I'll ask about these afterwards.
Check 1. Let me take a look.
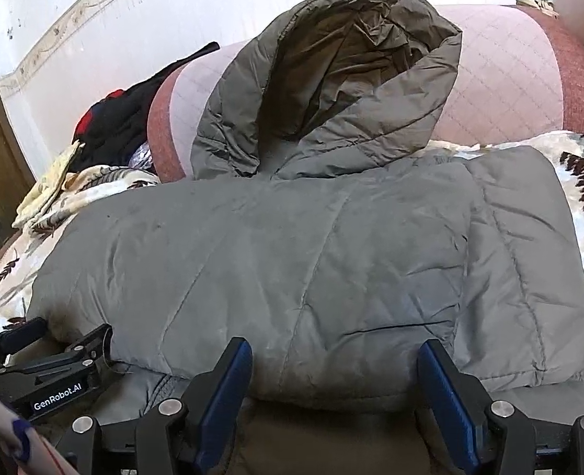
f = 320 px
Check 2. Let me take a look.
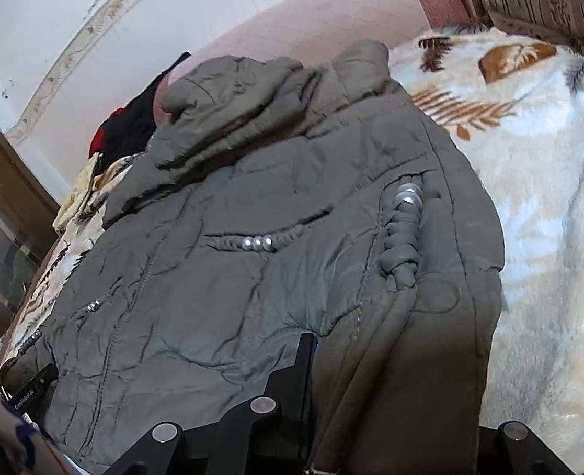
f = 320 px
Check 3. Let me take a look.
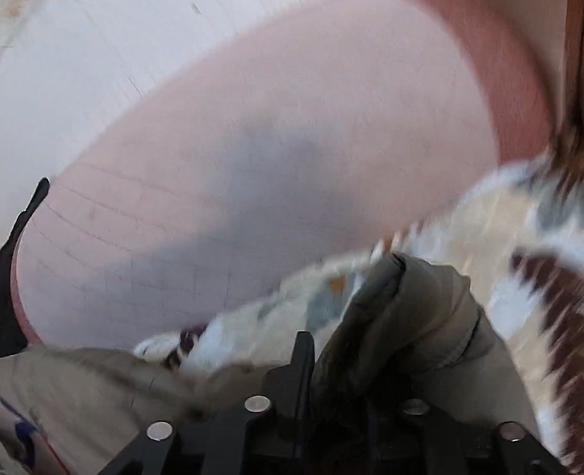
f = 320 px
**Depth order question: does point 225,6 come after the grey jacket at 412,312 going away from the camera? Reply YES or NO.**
YES.

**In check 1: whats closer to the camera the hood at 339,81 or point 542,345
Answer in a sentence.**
Point 542,345 is closer to the camera.

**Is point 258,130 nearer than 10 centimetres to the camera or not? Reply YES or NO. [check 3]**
NO.

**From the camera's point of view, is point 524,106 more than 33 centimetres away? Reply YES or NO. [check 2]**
NO.

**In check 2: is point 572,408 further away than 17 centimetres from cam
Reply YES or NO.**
NO.

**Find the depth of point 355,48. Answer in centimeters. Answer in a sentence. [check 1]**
The camera is 32.4 centimetres from point 355,48.

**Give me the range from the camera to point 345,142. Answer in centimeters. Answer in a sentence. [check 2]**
The depth is 24.5 centimetres.

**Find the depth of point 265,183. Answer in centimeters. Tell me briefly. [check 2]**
28.4 centimetres from the camera.

